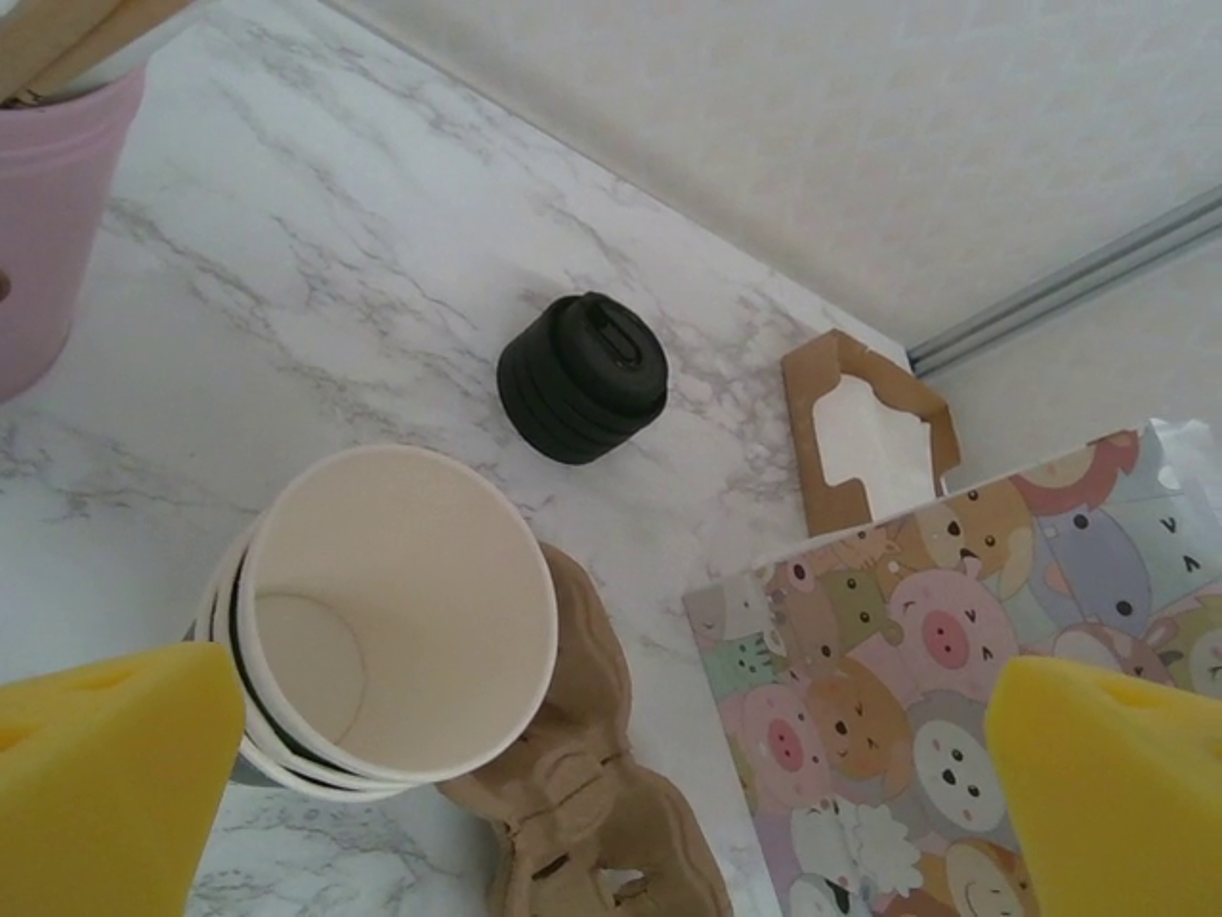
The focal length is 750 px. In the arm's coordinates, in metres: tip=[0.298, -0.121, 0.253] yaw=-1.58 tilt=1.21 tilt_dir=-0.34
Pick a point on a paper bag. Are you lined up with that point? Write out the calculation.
Paper bag: at (955, 650)
Where the gripper would land if lowered straight down: (151, 828)
Gap right in the image ≈ 0.275 m
Gap up in the image ≈ 0.087 m
Image right, in the arm's axes = (cos(yaw), sin(yaw)) = (cos(-1.58), sin(-1.58)) = (-0.009, -1.000)
Image up, in the arm's axes = (-sin(yaw), cos(yaw)) = (1.000, -0.009)
Move = gap right × image right + gap up × image up = 0.275 × (-0.009, -1.000) + 0.087 × (1.000, -0.009) = (0.085, -0.276) m
Target = tip + move = (0.298, -0.121) + (0.085, -0.276) = (0.383, -0.397) m
Length of the move = √(0.085² + (-0.276)²) = 0.289 m
Lined up (within 0.02 m)? 0.289 ≥ 0.02, so no
